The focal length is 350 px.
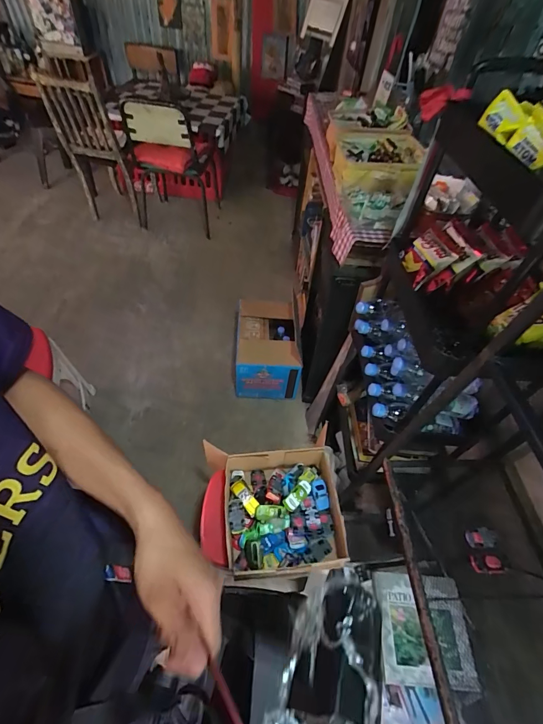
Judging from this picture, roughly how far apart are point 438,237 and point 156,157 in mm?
1570

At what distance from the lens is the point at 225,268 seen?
2.123 meters

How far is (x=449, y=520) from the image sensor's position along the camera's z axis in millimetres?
1017

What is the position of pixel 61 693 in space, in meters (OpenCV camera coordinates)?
(-0.180, 0.284, 0.298)

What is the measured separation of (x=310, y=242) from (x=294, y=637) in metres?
1.736

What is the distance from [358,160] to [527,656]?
1.340 metres

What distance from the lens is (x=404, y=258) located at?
2.841 feet

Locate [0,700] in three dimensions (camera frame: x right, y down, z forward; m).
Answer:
(-0.202, 0.252, 0.258)

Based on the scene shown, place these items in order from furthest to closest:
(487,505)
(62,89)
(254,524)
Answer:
(62,89) > (487,505) > (254,524)

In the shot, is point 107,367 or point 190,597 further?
point 107,367

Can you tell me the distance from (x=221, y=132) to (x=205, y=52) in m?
0.598

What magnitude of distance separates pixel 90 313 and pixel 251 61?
5.885 feet

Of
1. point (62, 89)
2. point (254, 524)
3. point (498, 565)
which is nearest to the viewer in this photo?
point (498, 565)

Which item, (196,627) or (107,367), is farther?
(107,367)

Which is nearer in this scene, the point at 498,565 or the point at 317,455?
the point at 498,565

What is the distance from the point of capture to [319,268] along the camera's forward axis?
1399 mm

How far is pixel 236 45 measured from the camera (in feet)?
6.582

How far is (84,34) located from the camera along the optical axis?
79.41 inches

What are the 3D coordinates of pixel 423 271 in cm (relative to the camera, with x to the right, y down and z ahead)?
(35.7, -21.1, 81.4)

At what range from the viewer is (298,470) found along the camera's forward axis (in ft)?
3.079

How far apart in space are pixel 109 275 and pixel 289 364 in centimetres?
120.7

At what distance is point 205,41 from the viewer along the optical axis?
6.572 feet

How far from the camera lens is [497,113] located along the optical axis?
0.528 meters
